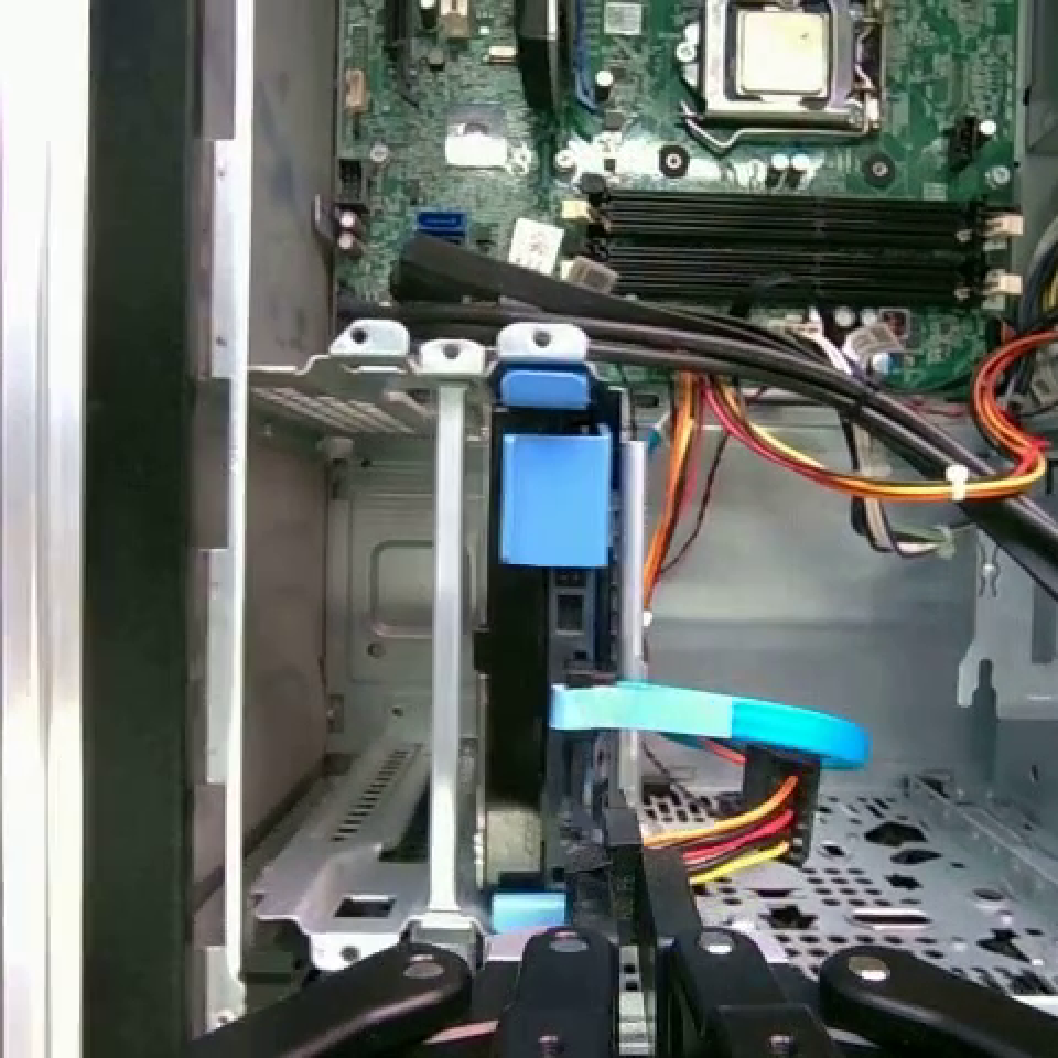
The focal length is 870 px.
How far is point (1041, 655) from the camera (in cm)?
27.8
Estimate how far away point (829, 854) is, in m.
0.271
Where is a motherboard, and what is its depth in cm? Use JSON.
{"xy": [796, 159], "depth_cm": 30.9}
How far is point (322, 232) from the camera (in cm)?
29.8
